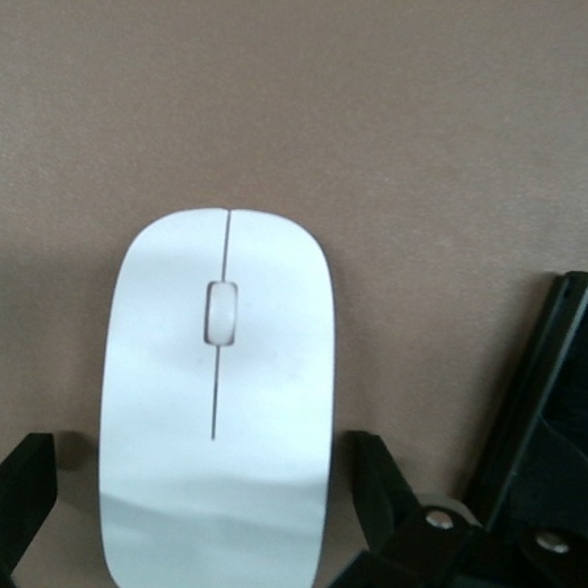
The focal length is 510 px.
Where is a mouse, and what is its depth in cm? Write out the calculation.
Location: (220, 383)
Opposite edges: (101, 397), (332, 397)
Apparent size = 332 - 101 = 231 px
True size: about 5.4 cm
Distance = focal length * true size / apparent size = 510 * 5.4 / 231 = 11.9 cm
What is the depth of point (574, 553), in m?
0.095
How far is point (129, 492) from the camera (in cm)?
12.1
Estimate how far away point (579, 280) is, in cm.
12.8
